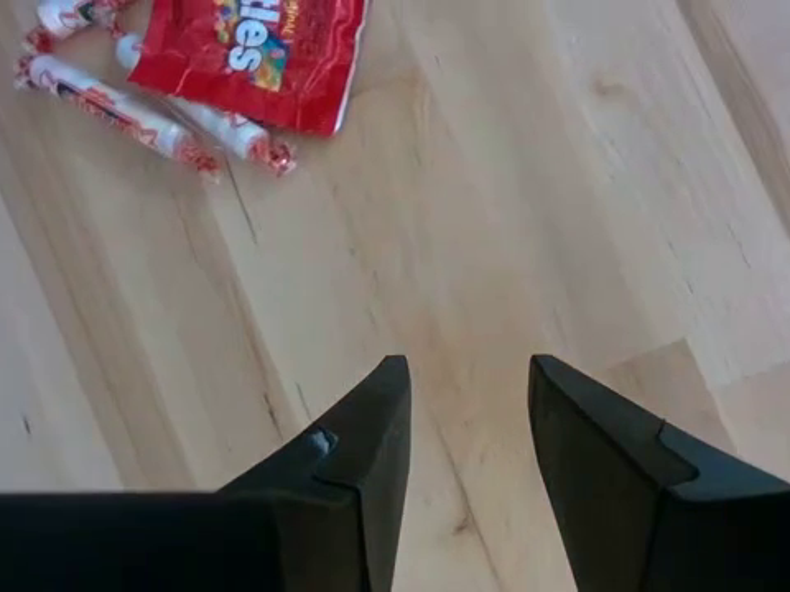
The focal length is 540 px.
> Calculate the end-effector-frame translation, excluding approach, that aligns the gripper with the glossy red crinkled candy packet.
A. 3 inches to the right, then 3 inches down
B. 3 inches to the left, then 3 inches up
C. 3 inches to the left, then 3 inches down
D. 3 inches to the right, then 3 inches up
B.
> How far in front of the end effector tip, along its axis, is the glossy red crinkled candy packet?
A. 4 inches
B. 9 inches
A.
